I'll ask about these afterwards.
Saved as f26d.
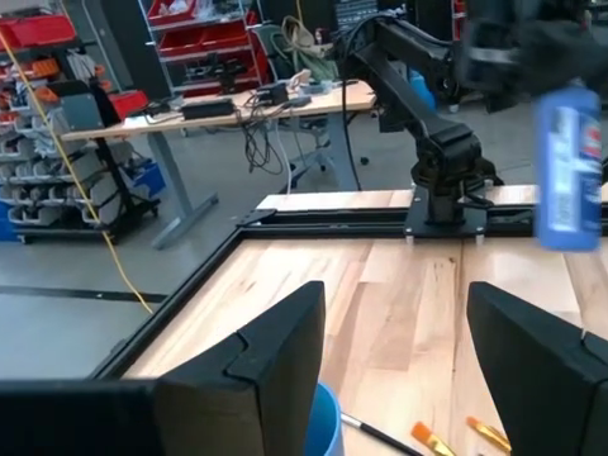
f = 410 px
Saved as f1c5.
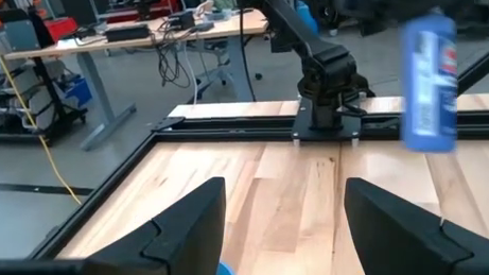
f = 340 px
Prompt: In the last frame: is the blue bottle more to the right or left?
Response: right

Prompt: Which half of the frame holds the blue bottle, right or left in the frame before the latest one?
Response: right

